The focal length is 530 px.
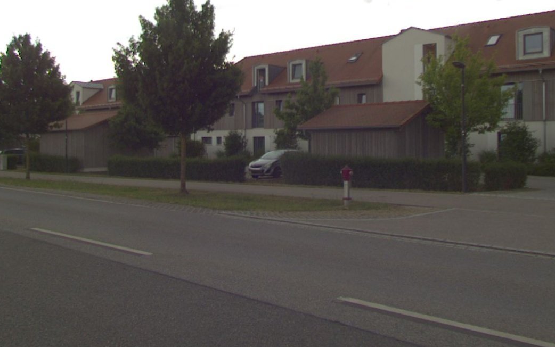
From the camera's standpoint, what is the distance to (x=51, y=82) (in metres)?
25.3

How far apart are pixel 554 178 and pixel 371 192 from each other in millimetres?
13849

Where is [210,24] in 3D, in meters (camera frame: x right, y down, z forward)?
(-2.25, -4.84, 17.36)

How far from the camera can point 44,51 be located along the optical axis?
25.8 metres

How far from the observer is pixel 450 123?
22678mm

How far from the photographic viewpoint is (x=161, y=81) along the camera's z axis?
54.3 feet

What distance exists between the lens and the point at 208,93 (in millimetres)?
18052

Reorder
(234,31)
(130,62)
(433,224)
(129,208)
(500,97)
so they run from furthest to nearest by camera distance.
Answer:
(500,97), (234,31), (130,62), (129,208), (433,224)

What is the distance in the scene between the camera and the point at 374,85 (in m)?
37.1

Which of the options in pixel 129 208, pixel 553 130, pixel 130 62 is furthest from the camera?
pixel 553 130

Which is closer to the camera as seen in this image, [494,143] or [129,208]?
[129,208]

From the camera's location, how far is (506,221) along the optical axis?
1143cm

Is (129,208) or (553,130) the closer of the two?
(129,208)

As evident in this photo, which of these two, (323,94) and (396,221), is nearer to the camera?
(396,221)

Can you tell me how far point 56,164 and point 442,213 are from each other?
28964 mm

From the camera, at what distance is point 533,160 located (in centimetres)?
2948

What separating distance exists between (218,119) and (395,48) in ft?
71.7

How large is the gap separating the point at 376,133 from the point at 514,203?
7498mm

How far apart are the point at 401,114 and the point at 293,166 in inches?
192

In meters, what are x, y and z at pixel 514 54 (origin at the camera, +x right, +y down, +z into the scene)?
(14.26, -7.03, 32.58)

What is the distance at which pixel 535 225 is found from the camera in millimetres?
11006

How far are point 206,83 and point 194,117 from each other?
116cm

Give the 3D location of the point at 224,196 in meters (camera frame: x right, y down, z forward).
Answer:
(-1.85, 0.77, 18.45)
